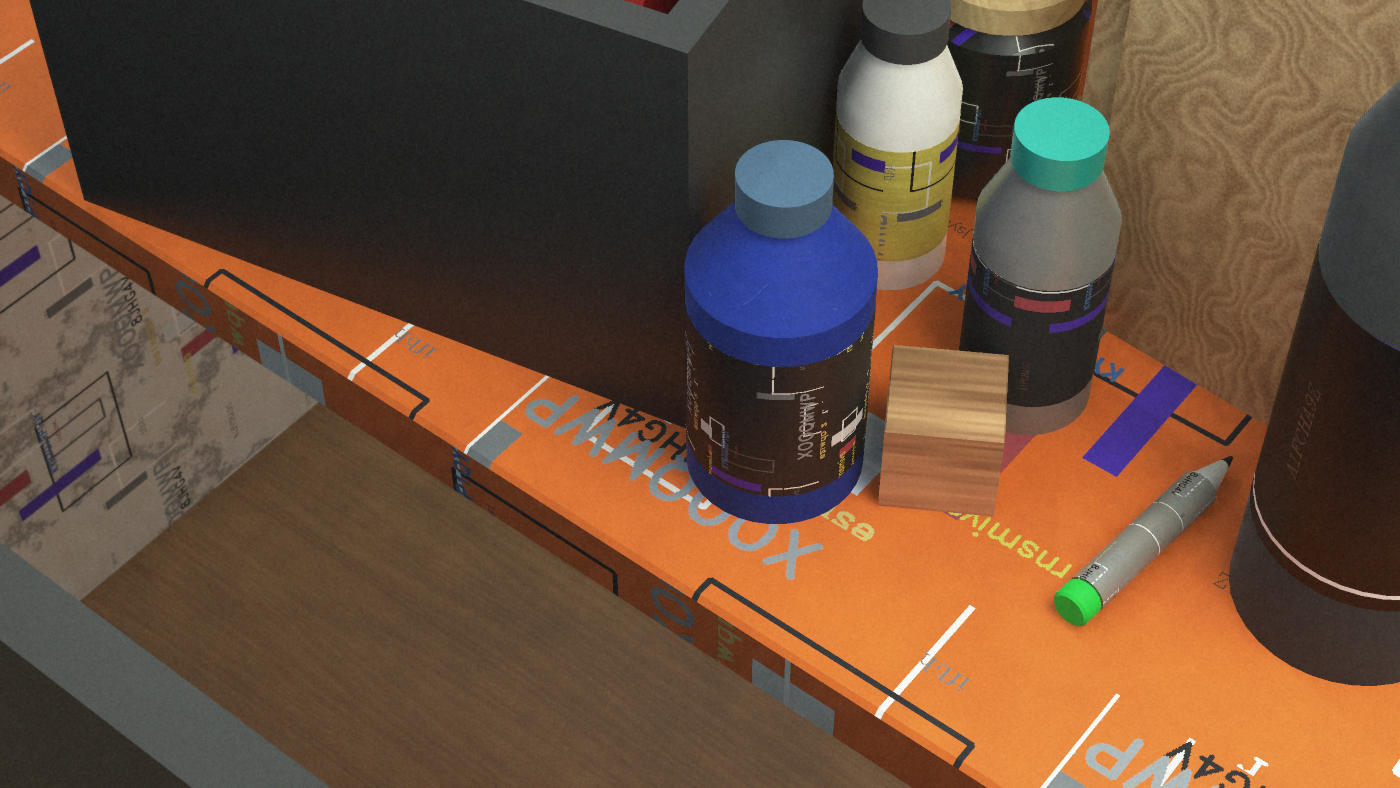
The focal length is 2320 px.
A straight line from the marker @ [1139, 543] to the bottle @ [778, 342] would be 5.6 in long.
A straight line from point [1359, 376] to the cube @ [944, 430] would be 6.0 in long.
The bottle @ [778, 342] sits 28.2 in from the camera.
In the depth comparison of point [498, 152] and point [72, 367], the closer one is point [498, 152].
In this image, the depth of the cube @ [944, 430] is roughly 29.9 in.
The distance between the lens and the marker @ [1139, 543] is 29.9 in.
